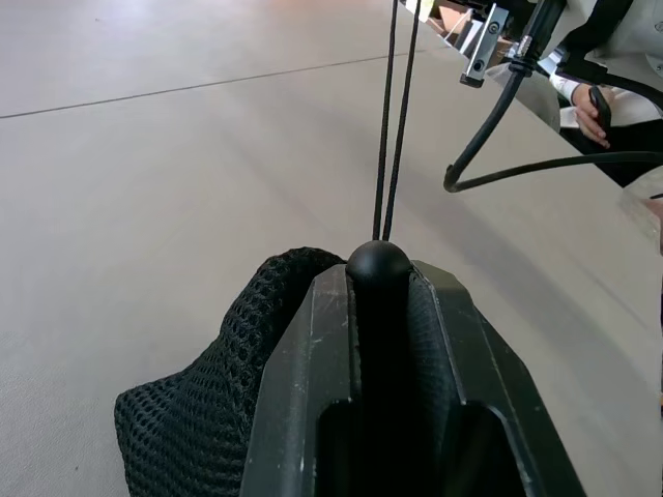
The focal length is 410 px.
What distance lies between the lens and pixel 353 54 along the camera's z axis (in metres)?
0.39

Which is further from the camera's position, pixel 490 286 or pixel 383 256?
pixel 490 286

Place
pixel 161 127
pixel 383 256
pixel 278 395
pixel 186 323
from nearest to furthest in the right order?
pixel 278 395 → pixel 383 256 → pixel 186 323 → pixel 161 127

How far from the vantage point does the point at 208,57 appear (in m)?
0.29

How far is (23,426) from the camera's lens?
125 millimetres

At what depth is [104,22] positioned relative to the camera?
263 millimetres

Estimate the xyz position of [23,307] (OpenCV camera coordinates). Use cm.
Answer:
(-11.1, 2.0, 14.5)

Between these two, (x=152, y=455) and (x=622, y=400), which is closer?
(x=152, y=455)

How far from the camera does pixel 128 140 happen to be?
0.21 meters

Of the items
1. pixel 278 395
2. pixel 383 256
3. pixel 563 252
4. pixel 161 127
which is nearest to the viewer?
pixel 278 395

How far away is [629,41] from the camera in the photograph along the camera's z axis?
19.9cm

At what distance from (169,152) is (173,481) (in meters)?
0.17

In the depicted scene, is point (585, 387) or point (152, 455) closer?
point (152, 455)

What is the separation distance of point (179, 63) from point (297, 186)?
0.12 m

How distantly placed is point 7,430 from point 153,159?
0.14 meters

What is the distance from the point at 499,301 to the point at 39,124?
27.4 cm

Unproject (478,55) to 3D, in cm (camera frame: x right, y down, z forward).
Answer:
(6.9, -9.2, 19.0)

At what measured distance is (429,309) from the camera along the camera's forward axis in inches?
2.88

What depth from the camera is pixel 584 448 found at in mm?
217

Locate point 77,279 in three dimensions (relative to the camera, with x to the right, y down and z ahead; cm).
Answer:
(-10.1, 1.1, 15.9)

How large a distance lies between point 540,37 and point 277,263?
0.482ft

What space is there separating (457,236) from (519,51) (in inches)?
5.47

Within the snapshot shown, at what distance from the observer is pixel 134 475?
12.3 centimetres
